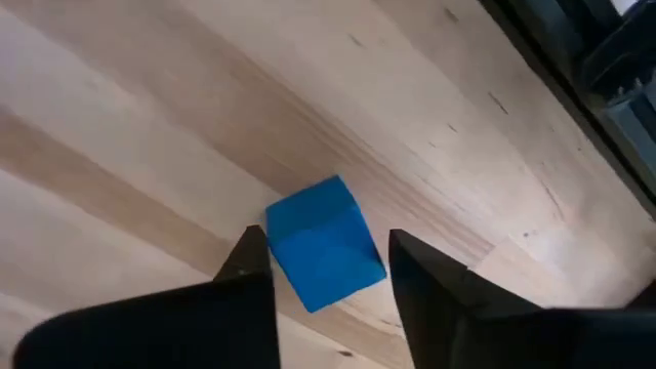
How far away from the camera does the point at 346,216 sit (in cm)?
9.9

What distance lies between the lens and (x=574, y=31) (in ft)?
0.361

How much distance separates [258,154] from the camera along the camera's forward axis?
0.118 meters

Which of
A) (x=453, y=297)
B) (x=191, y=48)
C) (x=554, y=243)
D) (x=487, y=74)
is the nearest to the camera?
(x=453, y=297)

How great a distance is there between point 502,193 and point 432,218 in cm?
3.4

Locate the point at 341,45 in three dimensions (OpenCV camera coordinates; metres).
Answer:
(0.003, -0.047, 0.111)

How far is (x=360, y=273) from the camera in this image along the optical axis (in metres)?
0.105

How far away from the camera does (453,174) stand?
0.448ft

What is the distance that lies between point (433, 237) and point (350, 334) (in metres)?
0.060

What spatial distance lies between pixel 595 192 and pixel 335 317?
0.438 feet

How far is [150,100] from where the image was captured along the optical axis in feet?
0.347

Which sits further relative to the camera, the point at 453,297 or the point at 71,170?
the point at 71,170

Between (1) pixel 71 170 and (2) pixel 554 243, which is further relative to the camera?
(2) pixel 554 243

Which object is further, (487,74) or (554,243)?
(554,243)

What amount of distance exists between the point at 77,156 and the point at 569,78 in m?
0.167

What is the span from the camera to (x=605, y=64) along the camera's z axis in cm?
10.6

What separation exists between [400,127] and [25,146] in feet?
0.406

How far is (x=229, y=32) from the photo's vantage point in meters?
0.104

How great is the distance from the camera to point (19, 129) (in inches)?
4.00

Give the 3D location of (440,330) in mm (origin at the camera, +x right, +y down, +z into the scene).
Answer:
(22, 31, 70)

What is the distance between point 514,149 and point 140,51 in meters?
0.141

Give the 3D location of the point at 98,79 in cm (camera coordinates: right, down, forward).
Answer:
(-7.2, -3.2, 10.1)

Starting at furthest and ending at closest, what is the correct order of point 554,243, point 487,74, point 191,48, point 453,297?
point 554,243 > point 487,74 > point 191,48 > point 453,297
